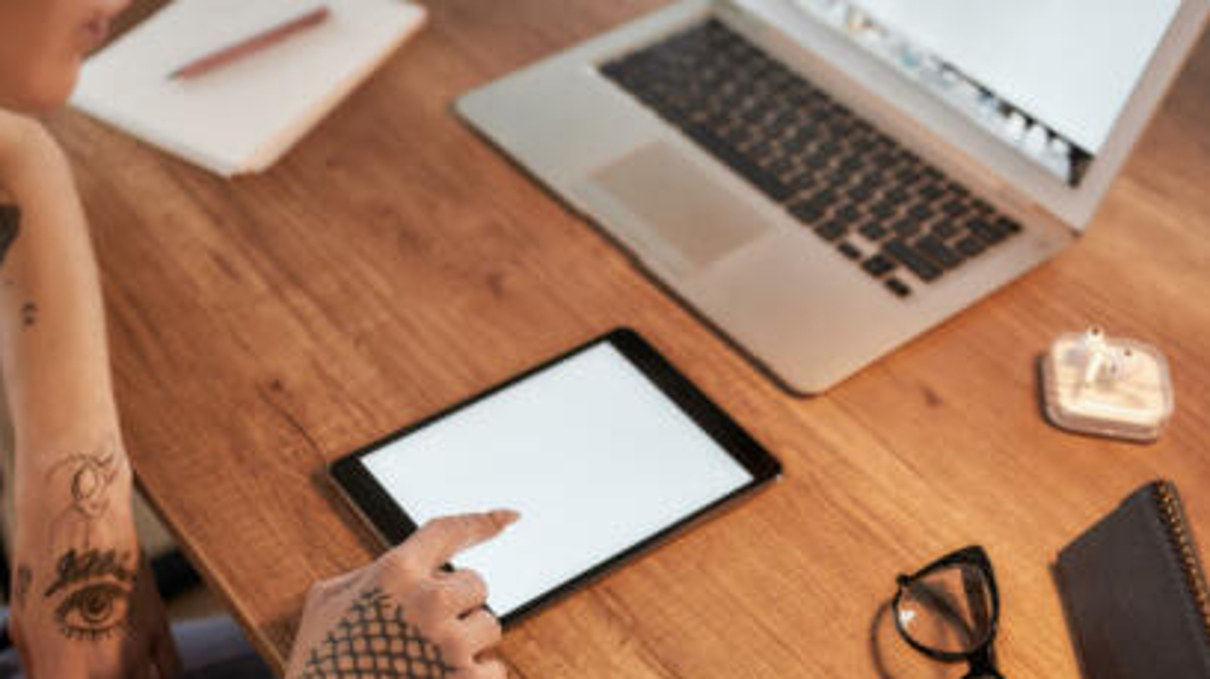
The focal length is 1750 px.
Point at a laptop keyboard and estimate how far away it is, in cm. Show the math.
Pixel: (814, 155)
Edge pixels: (636, 51), (974, 256)
Span in the image = √((974 − 636)² + (256 − 51)²) = 395 px
Real span ≈ 24.7 cm
Distance = focal length × real span ÷ span in the image = 1750 × 24.7 ÷ 395 = 109.4 cm
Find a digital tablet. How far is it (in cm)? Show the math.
Pixel: (561, 466)
Edge pixels: (354, 502), (751, 437)
Span in the image = √((751 − 354)² + (502 − 437)²) = 402 px
Real span ≈ 21.5 cm
Distance = focal length × real span ÷ span in the image = 1750 × 21.5 ÷ 402 = 93.6 cm
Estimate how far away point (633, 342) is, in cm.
99.2
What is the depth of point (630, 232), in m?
1.065
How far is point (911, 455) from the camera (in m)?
0.960
